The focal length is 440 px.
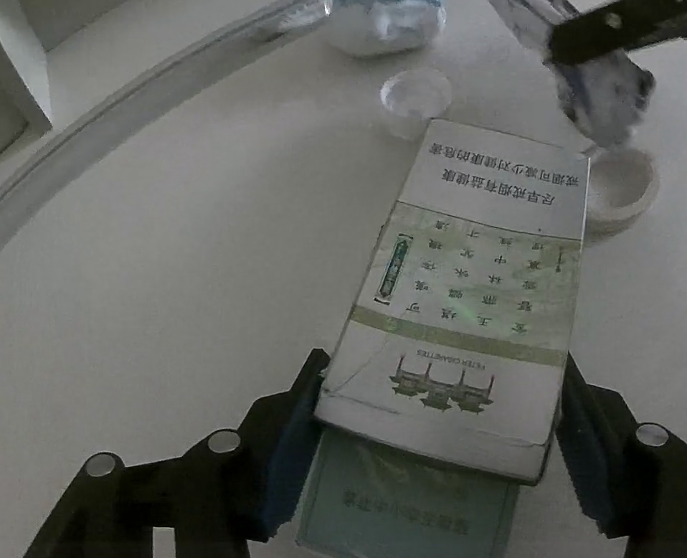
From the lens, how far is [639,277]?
0.15 m

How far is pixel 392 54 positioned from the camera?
22.7 centimetres

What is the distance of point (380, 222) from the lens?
0.575 feet

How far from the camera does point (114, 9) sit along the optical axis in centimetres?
31.9

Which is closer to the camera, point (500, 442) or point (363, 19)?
point (500, 442)

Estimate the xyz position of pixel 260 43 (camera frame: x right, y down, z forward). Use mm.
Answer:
(-58, -144, 246)

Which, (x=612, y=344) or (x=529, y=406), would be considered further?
(x=612, y=344)

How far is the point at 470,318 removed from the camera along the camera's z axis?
0.10 m

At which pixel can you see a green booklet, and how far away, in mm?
(409, 524), 90 mm

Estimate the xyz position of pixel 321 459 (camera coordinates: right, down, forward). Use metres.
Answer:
(-0.007, 0.044, 0.101)

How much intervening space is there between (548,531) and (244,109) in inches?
9.09

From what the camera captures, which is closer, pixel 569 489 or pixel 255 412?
pixel 255 412

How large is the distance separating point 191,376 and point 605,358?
152 millimetres

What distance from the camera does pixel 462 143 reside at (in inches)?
4.92

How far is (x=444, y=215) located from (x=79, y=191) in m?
0.20

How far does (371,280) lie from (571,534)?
10.6 centimetres

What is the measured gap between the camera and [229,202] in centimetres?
19.0

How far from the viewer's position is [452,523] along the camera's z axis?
0.289ft
